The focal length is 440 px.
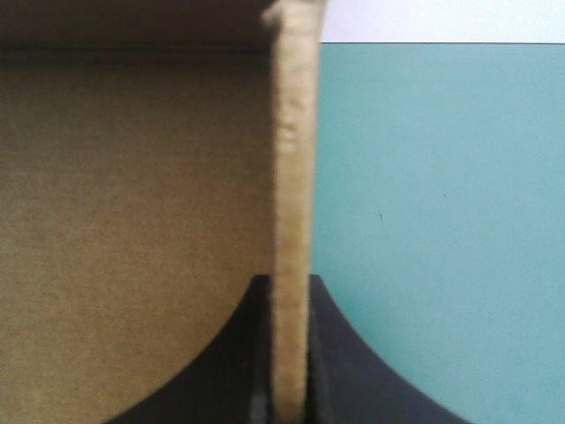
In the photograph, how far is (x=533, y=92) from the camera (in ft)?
1.457

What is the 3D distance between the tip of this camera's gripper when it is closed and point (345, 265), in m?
0.309

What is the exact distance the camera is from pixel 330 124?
18.90 inches

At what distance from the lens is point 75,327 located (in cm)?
18.2

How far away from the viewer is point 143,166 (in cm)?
17.3

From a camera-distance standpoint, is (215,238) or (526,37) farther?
(526,37)

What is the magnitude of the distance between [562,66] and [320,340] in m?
0.484

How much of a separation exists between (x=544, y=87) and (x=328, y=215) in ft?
0.828

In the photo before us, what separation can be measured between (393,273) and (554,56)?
0.283 meters

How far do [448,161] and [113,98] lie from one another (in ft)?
1.153

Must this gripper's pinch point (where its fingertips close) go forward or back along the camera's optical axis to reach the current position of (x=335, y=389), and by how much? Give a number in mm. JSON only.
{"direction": "back", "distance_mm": 53}

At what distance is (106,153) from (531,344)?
0.366 m

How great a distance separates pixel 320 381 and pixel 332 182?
0.390 metres

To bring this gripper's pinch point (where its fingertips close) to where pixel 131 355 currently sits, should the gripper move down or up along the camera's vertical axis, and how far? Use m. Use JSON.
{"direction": "down", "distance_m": 0.035}

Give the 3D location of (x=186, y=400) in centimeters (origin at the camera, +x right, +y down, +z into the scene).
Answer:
(-1.4, 3.1, 6.4)

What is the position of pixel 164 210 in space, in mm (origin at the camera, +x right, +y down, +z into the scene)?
(-47, 8, 175)

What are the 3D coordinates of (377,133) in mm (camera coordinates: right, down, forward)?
(102, -61, 463)

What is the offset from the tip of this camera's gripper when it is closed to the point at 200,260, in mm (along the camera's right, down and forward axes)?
(-34, -4, 54)

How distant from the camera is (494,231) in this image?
0.402m

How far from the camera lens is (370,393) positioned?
0.221ft

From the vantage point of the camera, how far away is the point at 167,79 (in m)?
0.169

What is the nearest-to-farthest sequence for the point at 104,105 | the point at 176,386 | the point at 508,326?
the point at 176,386
the point at 104,105
the point at 508,326

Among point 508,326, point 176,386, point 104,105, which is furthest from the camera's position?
point 508,326

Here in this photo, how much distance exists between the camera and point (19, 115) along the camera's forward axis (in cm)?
17.4

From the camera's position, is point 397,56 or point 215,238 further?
point 397,56

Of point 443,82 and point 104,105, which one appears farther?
point 443,82

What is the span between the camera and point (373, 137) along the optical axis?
46.3 cm
